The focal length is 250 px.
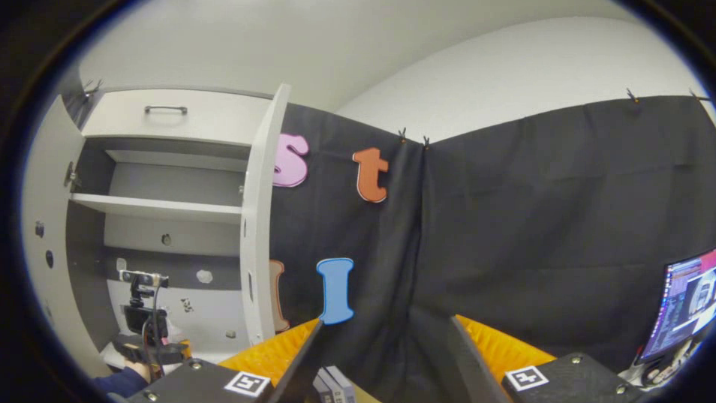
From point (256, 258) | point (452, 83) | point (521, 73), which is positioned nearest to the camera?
point (256, 258)

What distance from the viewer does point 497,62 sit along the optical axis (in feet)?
3.833

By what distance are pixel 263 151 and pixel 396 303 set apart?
1.021 meters

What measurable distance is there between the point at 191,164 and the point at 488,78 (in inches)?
64.53

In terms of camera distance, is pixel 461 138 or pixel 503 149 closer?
pixel 503 149

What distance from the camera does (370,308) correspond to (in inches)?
37.36

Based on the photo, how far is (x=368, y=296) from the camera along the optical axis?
96.0 cm

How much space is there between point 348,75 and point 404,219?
5.742 feet

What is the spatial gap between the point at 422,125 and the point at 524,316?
1.387 metres

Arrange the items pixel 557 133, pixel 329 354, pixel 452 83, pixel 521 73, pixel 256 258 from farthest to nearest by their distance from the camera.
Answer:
pixel 452 83
pixel 521 73
pixel 329 354
pixel 557 133
pixel 256 258

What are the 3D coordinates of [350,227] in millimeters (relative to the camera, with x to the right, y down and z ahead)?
(-33, 117, 968)

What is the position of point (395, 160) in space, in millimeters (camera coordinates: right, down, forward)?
(178, -230, 1148)

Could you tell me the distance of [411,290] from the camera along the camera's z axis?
1.058m

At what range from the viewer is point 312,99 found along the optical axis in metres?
2.372

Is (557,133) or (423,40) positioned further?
(423,40)

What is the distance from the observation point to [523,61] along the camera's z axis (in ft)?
3.341

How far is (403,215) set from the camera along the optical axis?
1.087 meters

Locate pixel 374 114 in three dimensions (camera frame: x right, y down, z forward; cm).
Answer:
(13.2, -86.7, 198.8)

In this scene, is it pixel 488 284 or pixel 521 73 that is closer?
pixel 488 284

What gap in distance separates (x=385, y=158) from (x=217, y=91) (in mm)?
817

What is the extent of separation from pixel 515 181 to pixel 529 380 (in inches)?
37.67

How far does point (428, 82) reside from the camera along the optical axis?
160.0 centimetres

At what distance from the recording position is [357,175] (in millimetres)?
1022
